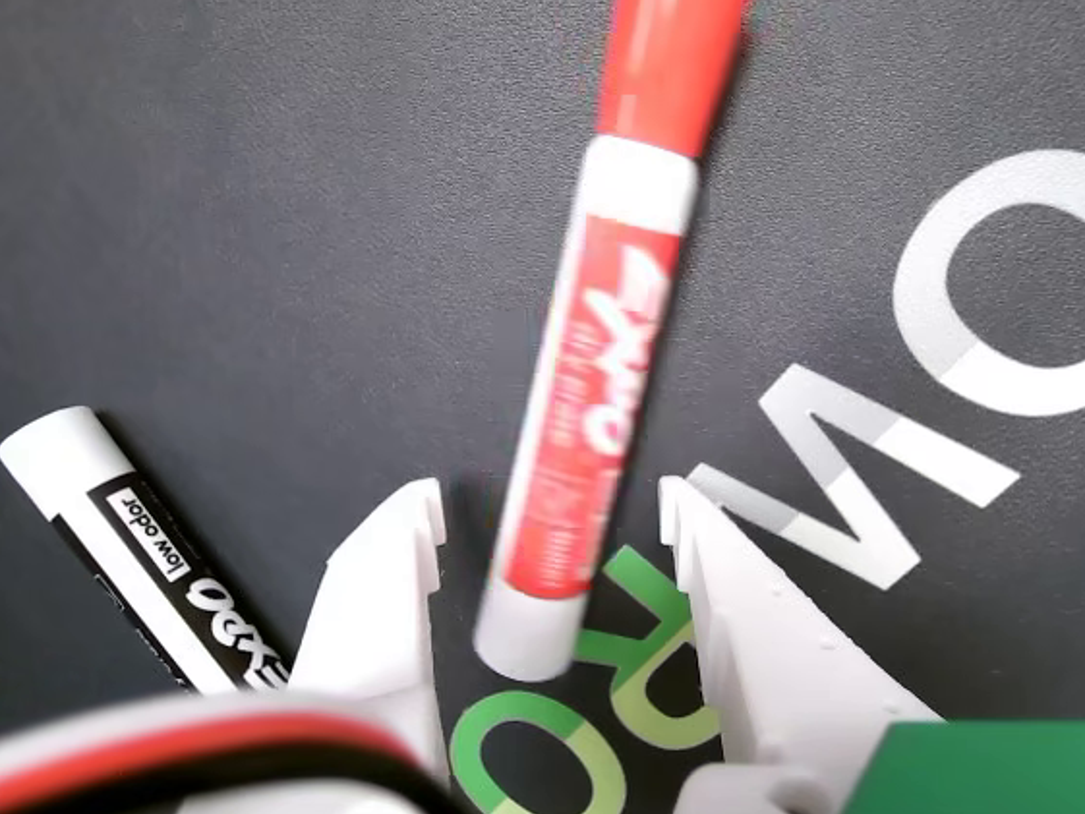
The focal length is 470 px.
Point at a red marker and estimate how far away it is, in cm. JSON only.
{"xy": [675, 33], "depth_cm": 8.3}
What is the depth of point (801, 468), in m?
0.10
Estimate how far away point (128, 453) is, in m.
0.15
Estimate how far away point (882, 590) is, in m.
0.10
